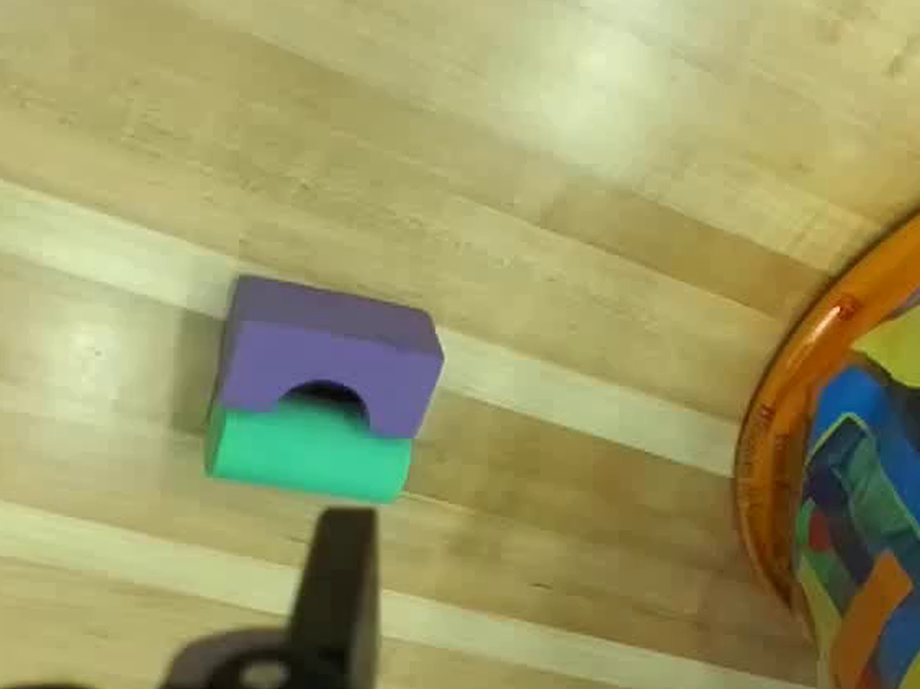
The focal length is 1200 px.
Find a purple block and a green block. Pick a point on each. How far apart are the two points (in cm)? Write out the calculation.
Purple block: at (310, 337), depth ≈ 42.4 cm
Green block: at (302, 447), depth ≈ 44.5 cm
Difference across the image ≈ 4.0 cm
Depth difference = 44.5 − 42.4 = 2.1 cm
Total distance = √(difference across the image² + depth difference²) = √(4.0² + 2.1²) = 4.5 cm
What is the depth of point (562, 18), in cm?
41.9
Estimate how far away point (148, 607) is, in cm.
51.3
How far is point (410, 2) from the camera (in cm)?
40.4
